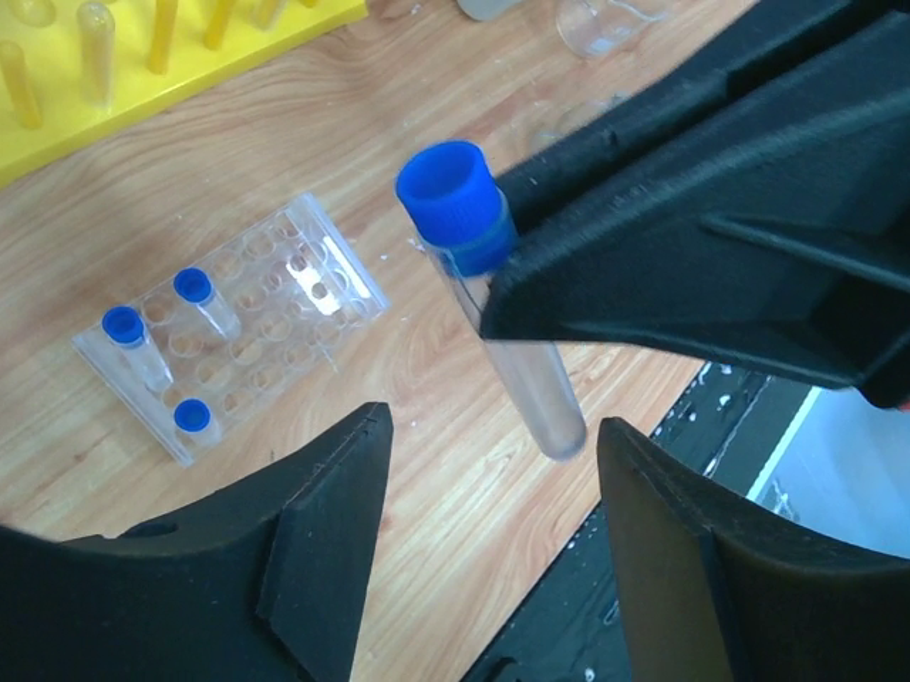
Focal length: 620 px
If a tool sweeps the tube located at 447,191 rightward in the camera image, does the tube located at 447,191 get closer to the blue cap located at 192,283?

no

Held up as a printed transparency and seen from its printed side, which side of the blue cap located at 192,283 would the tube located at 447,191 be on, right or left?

right

